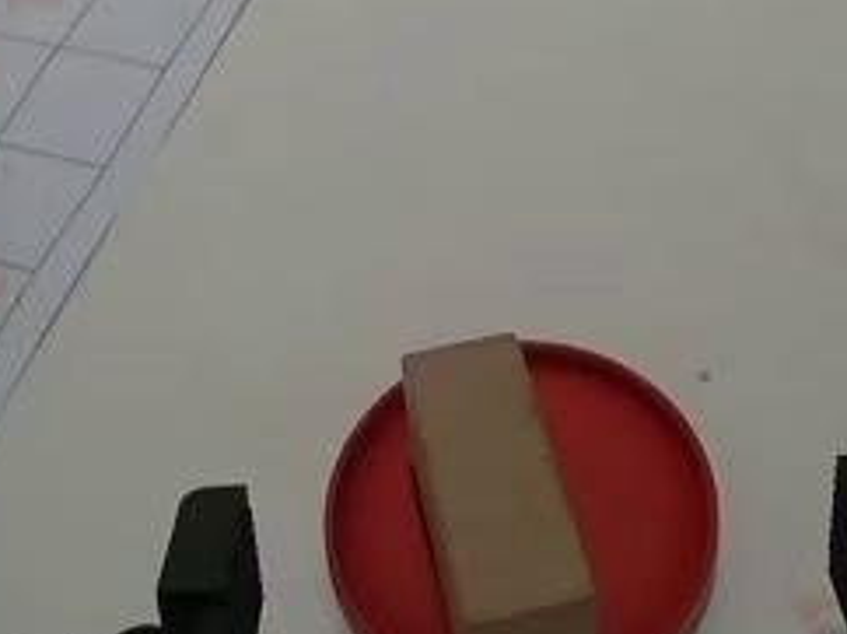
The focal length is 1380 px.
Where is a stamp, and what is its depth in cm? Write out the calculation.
Location: (502, 513)
Endpoints: (432, 541), (573, 511)
Apparent span = √((573 - 432)² + (541 - 511)²) = 144 px
Actual span ≈ 2.0 cm
Distance = focal length × actual span / apparent span = 1380 × 2.0 / 144 = 19.2 cm
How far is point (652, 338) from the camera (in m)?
0.258
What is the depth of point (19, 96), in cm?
29.4
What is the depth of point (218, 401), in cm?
24.8
